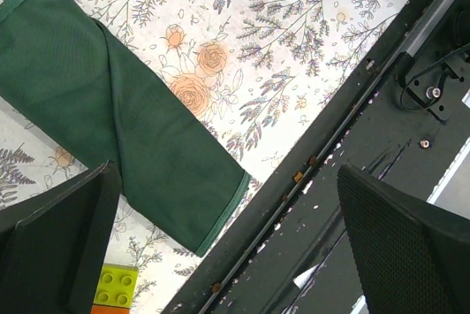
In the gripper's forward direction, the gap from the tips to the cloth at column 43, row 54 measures 14 cm.
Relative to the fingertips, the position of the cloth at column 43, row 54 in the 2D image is higher.
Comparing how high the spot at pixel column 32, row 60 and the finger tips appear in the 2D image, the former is higher.
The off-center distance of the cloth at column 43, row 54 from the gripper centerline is 14 cm to the left.
